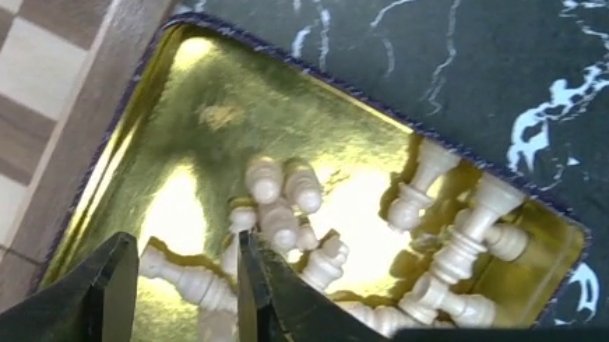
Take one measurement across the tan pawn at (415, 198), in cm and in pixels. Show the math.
Physical span ~ 3.8 cm
Edges: (400, 231), (441, 147)
Apparent span = sqrt((441 - 400)**2 + (231 - 147)**2) = 93 px
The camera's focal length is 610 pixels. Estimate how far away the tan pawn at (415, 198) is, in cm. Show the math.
Depth = focal length * physical span / apparent span = 610 * 3.8 / 93 = 24.9 cm
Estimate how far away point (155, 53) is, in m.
0.220
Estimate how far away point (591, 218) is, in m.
0.267
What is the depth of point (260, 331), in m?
0.092
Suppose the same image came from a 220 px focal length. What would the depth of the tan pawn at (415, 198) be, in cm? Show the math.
Depth = focal length * physical span / apparent span = 220 * 3.8 / 93 = 9.0 cm
